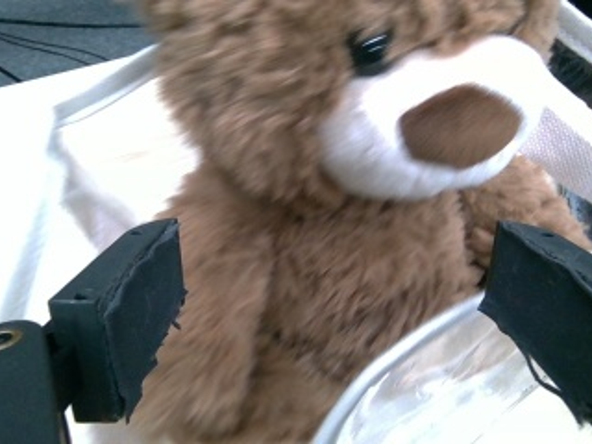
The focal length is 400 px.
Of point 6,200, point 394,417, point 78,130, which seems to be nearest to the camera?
point 394,417

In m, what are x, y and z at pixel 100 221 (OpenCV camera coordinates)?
(-0.149, -0.001, 0.307)

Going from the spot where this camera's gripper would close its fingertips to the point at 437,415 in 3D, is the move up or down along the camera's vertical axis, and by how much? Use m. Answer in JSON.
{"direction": "down", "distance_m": 0.124}

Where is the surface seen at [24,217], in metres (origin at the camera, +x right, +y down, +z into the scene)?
(-0.202, -0.003, 0.300)

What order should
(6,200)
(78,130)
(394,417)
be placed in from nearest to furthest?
(394,417) < (6,200) < (78,130)

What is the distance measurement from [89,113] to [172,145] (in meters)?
0.080

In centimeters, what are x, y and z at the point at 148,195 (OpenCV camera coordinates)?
(-11.8, -2.2, 32.2)

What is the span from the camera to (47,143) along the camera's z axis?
0.333m

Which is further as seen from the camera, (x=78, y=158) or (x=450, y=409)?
(x=78, y=158)

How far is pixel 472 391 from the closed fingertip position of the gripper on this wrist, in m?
0.232

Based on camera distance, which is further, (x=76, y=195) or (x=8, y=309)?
(x=76, y=195)

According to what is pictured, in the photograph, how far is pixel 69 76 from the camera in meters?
0.370

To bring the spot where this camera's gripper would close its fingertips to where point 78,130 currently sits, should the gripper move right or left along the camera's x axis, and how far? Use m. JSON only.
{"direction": "left", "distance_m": 0.196}

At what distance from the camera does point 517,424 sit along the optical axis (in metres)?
0.274

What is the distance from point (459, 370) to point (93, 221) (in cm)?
29.2

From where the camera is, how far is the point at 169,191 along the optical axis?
0.325 m

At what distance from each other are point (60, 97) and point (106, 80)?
0.150 feet

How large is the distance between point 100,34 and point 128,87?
1135 millimetres

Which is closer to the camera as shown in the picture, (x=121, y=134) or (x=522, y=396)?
(x=522, y=396)

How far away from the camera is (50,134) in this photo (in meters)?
0.338

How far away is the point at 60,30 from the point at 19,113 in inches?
46.17

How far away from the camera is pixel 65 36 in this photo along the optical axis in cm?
125.8

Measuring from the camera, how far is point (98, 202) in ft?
1.028

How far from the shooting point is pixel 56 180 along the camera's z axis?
1.043ft

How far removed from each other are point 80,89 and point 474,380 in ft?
1.295

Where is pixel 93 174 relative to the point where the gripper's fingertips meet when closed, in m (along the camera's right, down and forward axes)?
(-0.174, -0.046, 0.211)

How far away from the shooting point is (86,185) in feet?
1.046
